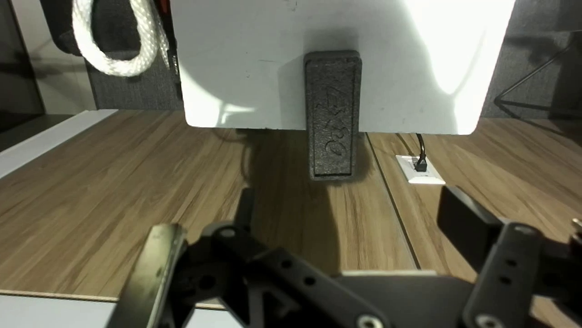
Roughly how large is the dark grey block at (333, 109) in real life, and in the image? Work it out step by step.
Physical size ≈ 12.4 cm
Opposite edges: (333, 51), (333, 179)
Size in the image = 179 - 51 = 128 px
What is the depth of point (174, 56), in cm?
34.0
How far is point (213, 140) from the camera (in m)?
1.020
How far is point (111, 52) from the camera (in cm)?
39.4
